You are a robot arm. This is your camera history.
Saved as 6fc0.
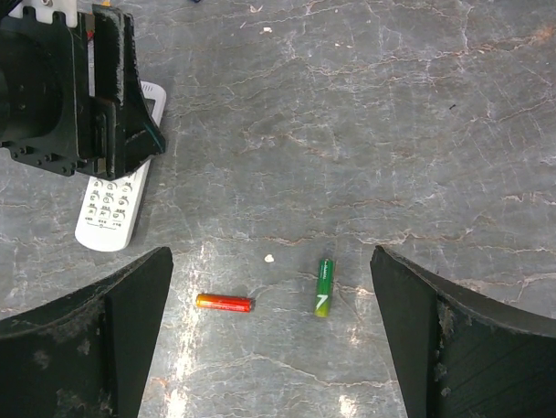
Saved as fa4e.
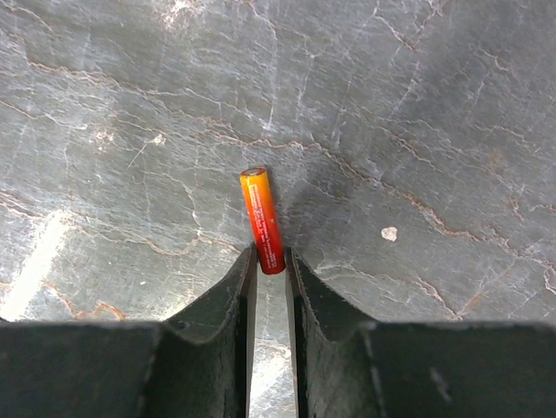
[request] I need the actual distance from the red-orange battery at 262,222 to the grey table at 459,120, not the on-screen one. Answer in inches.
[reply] about 3.2 in
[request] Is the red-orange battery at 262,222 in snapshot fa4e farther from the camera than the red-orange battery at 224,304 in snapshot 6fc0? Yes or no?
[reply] no
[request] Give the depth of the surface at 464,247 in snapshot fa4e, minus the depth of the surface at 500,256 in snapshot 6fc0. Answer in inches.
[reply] -4.9 in
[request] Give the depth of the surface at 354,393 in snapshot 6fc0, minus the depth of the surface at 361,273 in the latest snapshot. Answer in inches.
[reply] 4.4 in
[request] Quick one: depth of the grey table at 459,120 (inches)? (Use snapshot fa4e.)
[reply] about 5.1 in
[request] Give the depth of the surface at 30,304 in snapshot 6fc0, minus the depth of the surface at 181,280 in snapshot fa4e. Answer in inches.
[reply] 5.6 in
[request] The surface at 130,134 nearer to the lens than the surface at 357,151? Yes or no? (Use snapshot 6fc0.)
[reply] yes
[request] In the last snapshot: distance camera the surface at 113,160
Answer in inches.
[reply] about 5.4 in
